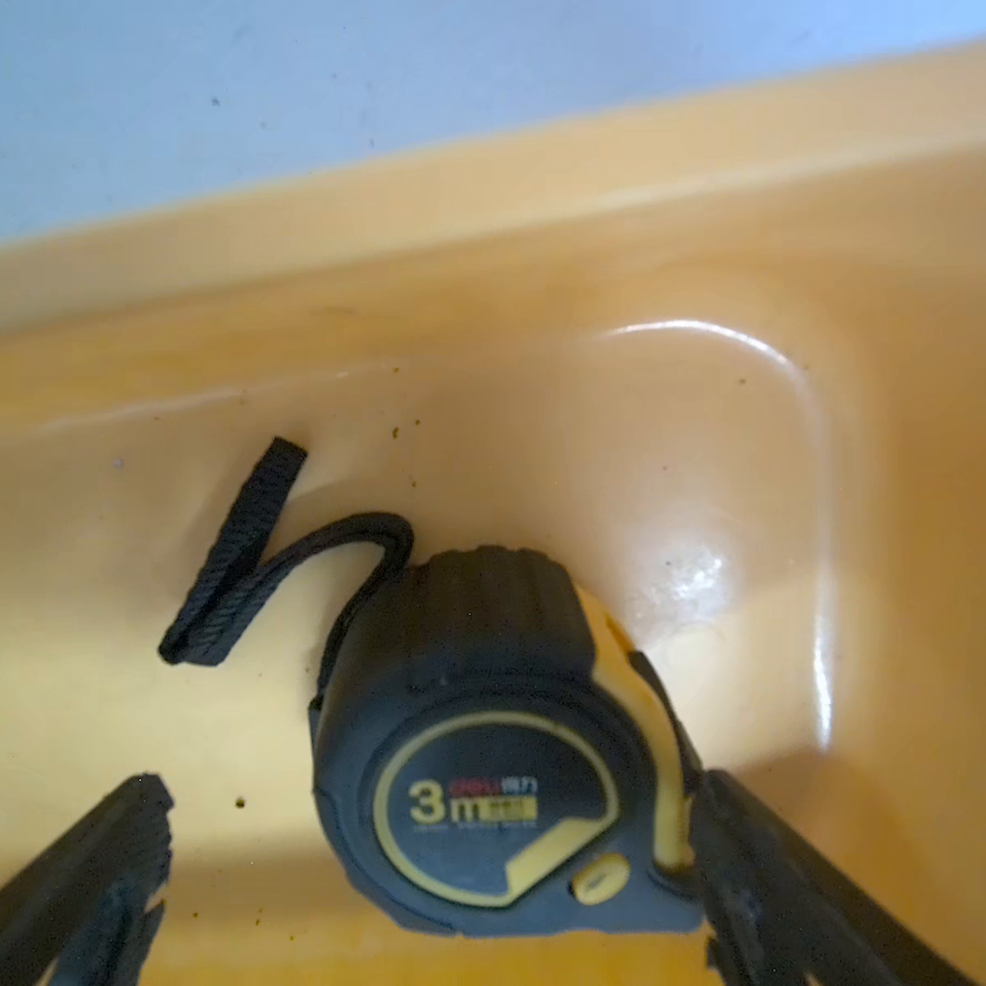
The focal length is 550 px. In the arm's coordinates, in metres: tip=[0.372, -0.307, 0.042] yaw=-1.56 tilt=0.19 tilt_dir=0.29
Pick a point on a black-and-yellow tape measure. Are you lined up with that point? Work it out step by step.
Black-and-yellow tape measure: at (519, 799)
Going straight down, the gripper lands at: (431, 799)
Offset right in the image ≈ 0.014 m
Offset up in the image ≈ 0.008 m
Image right, in the arm's axes = (cos(yaw), sin(yaw)) = (cos(-1.56), sin(-1.56)) = (0.011, -1.000)
Image up, in the arm's axes = (-sin(yaw), cos(yaw)) = (1.000, 0.011)
Move = offset right × image right + offset up × image up = 0.014 × (0.011, -1.000) + 0.008 × (1.000, 0.011) = (0.008, -0.014) m
New position = tip + move = (0.372, -0.307) + (0.008, -0.014) = (0.380, -0.321) m
Length of the move = √(0.008² + (-0.014)²) = 0.016 m
Lined up (within 0.02 m)? 0.016 < 0.02, so yes
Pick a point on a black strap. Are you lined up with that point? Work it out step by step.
Black strap: at (235, 587)
Going straight down, the gripper lands at: (431, 799)
Offset right in the image ≈ -0.042 m
Offset up in the image ≈ 0.024 m
Image right, in the arm's axes = (cos(yaw), sin(yaw)) = (cos(-1.56), sin(-1.56)) = (0.011, -1.000)
Image up, in the arm's axes = (-sin(yaw), cos(yaw)) = (1.000, 0.011)
Move = offset right × image right + offset up × image up = -0.042 × (0.011, -1.000) + 0.024 × (1.000, 0.011) = (0.024, 0.042) m
New position = tip + move = (0.372, -0.307) + (0.024, 0.042) = (0.396, -0.265) m
Length of the move = √(0.024² + 0.042²) = 0.048 m
Lined up (within 0.02 m)? 0.048 ≥ 0.02, so no
